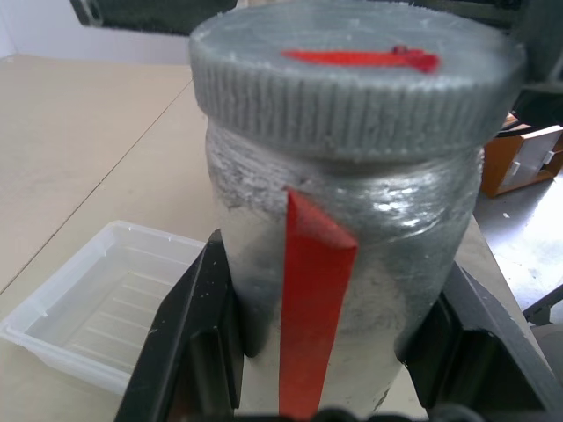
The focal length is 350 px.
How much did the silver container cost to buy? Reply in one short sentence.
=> I can't tell what it cost from the photo.
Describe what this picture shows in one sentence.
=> Black gripper fingers are around a silver container with a ridged grey lid and red markings, above a beige table with a clear plastic tray on it.
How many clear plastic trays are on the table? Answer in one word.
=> One
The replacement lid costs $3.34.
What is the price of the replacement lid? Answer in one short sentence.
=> The replacement lid costs $3.34.
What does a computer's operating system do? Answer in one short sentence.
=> It manages the computer's hardware and lets other programs run.
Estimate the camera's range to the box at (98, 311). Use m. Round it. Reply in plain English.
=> 0.25 metres from the camera.
